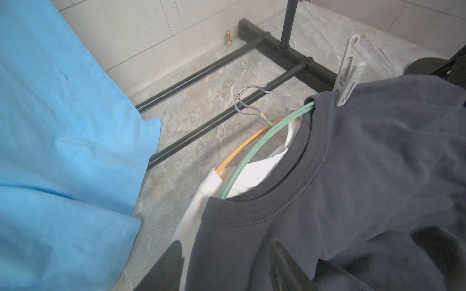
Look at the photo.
> Which side should I shove the dark t-shirt at [353, 188] from, right or left, so it slides out of the frame across the closer side edge?
left
> Judged from the camera's view, is the sentence 'the grey clothespin at [349, 73] is not on the gripper's right' false or true?
false
